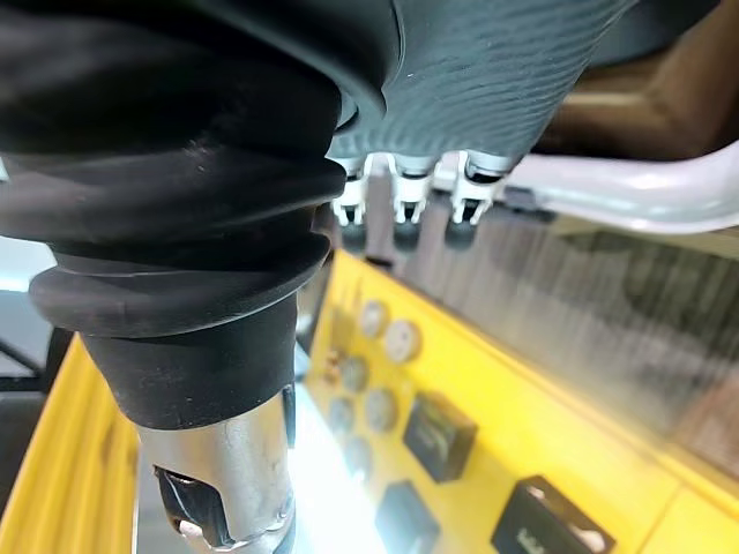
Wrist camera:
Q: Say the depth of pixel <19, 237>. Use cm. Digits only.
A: 4.9
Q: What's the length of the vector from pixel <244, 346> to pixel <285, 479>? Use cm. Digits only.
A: 4.5
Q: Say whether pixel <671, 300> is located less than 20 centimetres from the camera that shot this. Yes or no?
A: No.
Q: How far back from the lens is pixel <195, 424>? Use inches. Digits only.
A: 2.6
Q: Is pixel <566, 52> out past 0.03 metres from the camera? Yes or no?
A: Yes.
